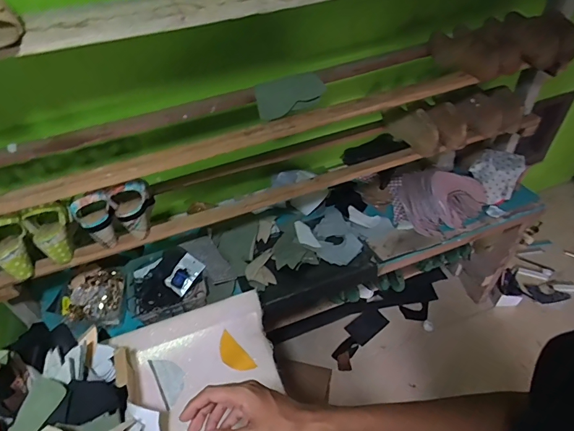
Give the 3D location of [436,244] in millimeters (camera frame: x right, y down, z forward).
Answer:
(436, 86, 1171)

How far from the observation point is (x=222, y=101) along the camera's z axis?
965 millimetres

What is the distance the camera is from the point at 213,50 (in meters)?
1.20

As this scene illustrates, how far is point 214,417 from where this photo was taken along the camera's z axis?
1.586ft

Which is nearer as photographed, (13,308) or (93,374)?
(93,374)

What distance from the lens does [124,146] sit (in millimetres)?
1113

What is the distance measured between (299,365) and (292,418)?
46.17 inches

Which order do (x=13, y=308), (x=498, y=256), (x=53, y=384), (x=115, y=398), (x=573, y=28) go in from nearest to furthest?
(x=53, y=384) < (x=115, y=398) < (x=573, y=28) < (x=13, y=308) < (x=498, y=256)

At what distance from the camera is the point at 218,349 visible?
85.3cm

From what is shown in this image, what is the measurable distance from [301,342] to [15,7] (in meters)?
1.55

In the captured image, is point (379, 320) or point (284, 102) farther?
point (379, 320)

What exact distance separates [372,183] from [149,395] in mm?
931

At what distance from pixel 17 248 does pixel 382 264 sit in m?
0.90

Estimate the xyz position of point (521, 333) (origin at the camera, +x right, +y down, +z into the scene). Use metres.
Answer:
(0.925, 0.465, 1.587)

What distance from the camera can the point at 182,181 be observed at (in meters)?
1.08

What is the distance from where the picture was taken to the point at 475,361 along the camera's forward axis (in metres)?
1.55

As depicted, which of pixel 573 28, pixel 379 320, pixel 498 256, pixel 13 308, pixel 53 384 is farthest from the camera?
pixel 379 320

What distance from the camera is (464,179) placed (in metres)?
1.26

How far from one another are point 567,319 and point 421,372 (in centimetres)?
63.2

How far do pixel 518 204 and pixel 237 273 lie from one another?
890 mm

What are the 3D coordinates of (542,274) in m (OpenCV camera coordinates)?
(1.126, 0.258, 1.779)

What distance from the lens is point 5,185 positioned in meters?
1.03

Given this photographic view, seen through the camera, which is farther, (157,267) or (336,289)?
(336,289)
